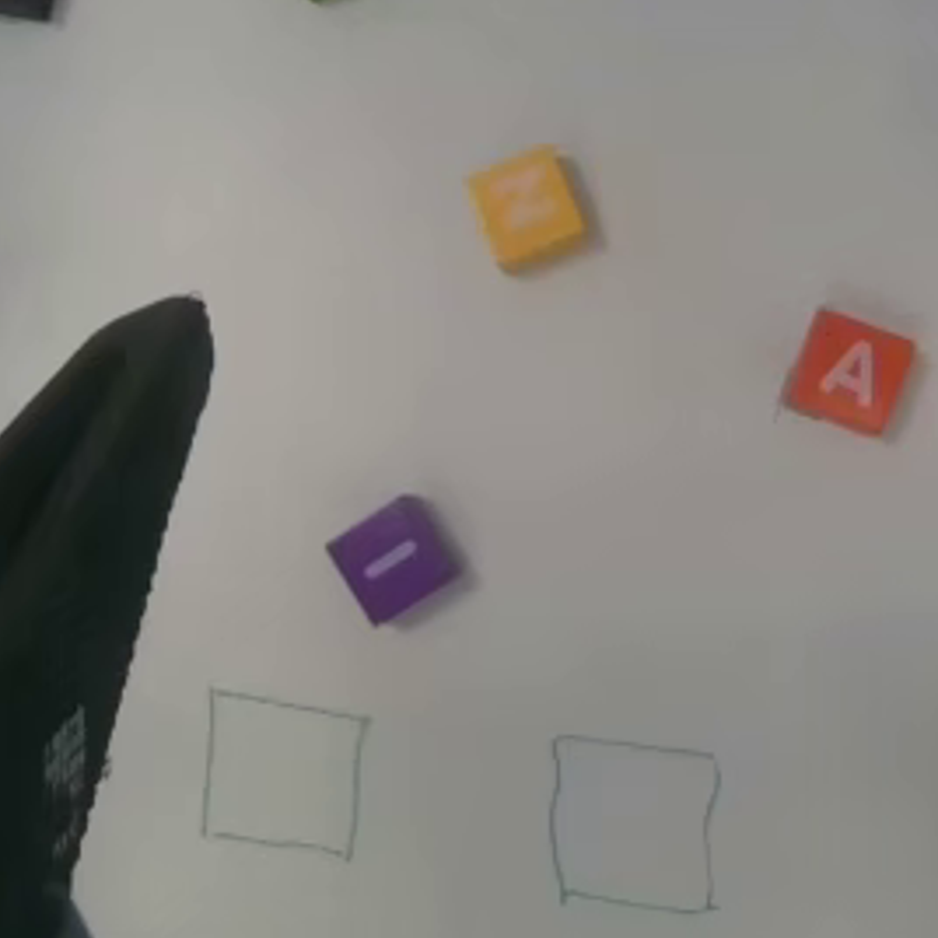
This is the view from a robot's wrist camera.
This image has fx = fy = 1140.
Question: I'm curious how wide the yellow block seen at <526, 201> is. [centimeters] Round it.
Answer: roughly 3 cm

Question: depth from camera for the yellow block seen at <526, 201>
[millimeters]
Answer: roughly 348 mm

